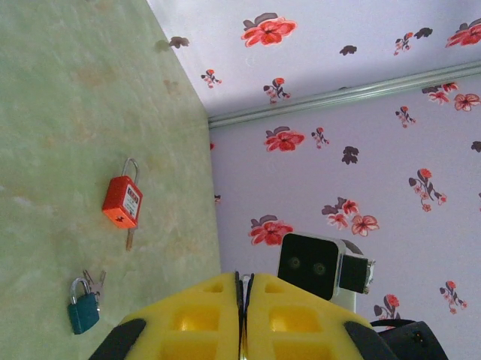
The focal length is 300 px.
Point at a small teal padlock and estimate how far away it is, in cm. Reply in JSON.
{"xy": [83, 309], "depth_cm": 24.1}
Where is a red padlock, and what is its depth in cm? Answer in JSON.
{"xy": [122, 202], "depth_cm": 30.9}
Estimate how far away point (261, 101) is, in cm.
87.7
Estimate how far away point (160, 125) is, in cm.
50.6
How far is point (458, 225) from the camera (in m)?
0.724
